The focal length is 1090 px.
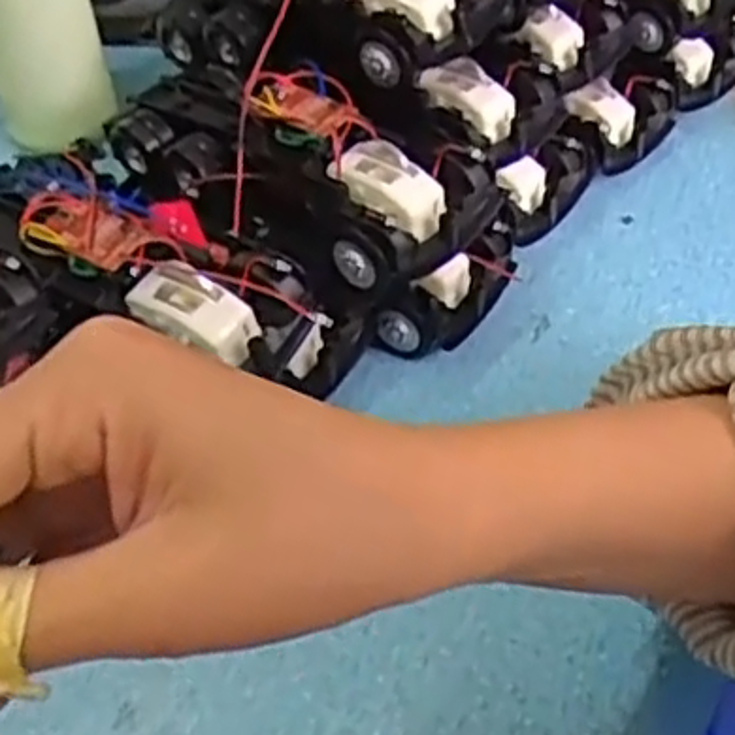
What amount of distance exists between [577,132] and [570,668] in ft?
0.94

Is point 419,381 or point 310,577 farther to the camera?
point 419,381

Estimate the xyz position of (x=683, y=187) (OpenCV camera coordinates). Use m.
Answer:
(0.172, -0.098, 0.579)

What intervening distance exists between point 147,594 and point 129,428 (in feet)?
0.10

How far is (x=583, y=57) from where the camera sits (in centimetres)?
54.5

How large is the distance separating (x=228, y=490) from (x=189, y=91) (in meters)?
0.38

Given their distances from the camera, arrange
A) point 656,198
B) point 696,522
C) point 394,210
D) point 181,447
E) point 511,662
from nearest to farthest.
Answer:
point 181,447
point 696,522
point 511,662
point 394,210
point 656,198

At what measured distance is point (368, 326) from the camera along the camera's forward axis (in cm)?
48.4

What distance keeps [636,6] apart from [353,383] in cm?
26.8

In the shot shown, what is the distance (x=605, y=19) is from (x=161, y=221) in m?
0.26

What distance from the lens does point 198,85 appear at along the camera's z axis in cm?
54.8

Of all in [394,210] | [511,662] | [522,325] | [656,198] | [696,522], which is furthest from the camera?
[656,198]

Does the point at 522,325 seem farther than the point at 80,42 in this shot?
No

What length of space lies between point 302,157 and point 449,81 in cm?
9.1

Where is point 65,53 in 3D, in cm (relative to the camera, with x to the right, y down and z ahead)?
(-16.6, -17.3, 59.8)

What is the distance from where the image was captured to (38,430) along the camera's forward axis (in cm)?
20.3

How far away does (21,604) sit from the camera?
0.21m

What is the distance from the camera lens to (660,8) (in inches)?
22.43

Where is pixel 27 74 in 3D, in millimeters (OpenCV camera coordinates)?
(-187, -161, 599)

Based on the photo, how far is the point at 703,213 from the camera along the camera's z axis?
1.845 feet

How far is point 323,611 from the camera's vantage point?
0.22 meters

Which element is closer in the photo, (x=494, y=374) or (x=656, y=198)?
(x=494, y=374)

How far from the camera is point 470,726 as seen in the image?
1.216 ft
